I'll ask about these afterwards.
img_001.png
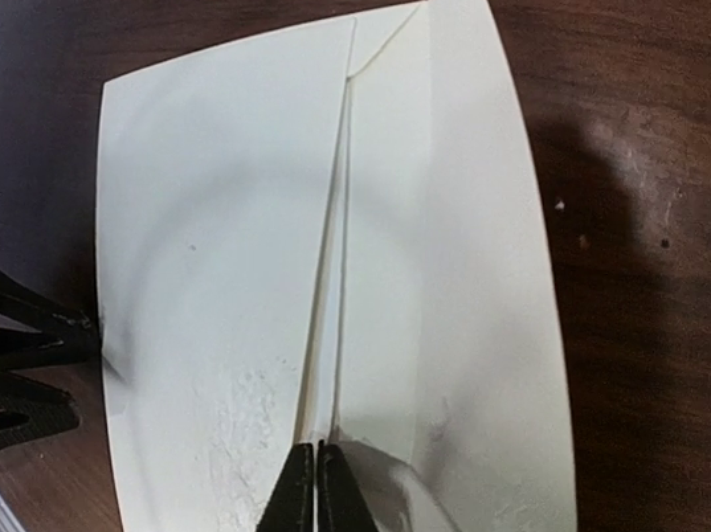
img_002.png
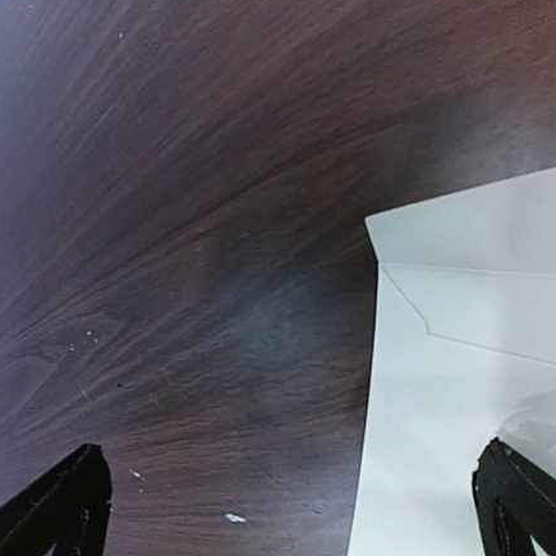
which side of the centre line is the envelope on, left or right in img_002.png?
Right.

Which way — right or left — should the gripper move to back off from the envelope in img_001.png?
Right.

